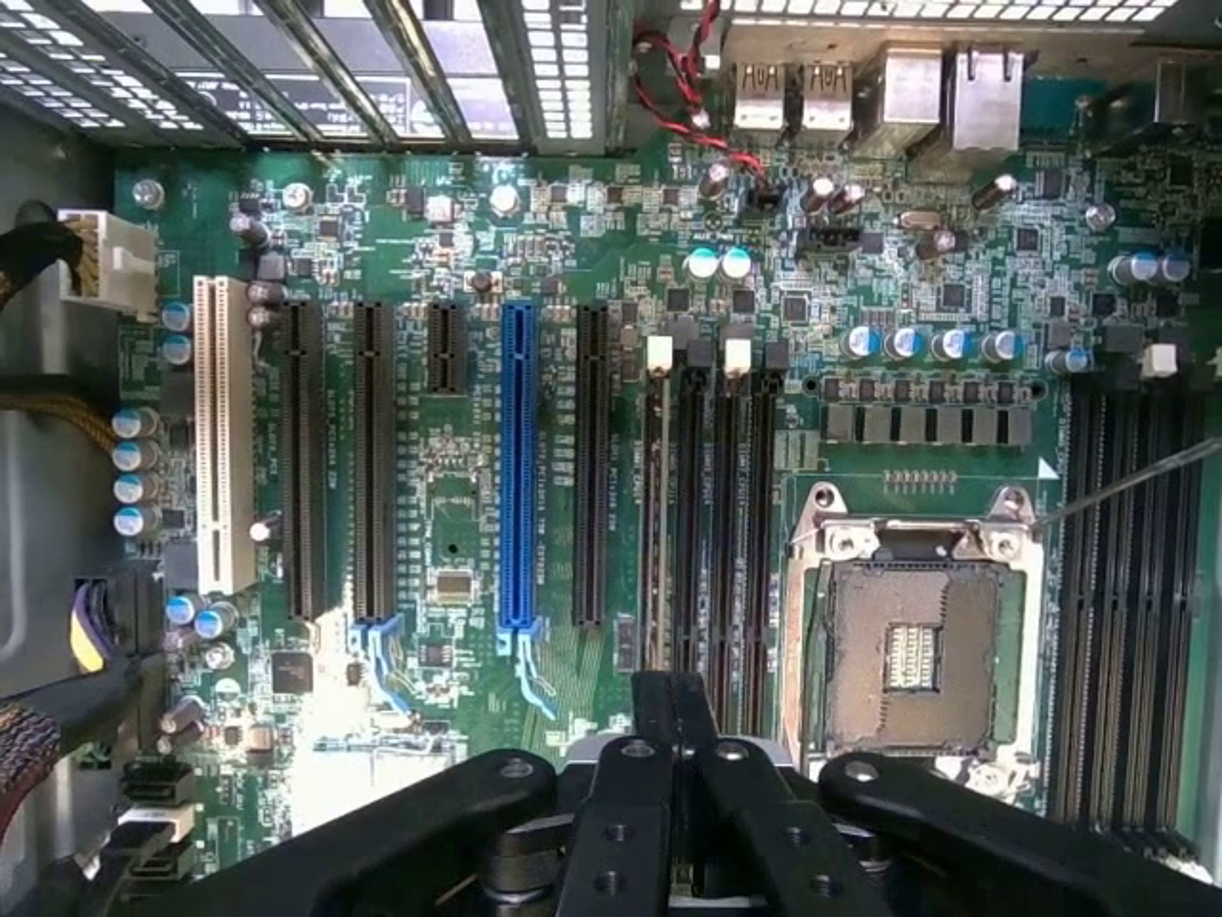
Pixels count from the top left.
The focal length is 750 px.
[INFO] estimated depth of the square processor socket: 8.6 inches
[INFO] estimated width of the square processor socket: 1.9 inches
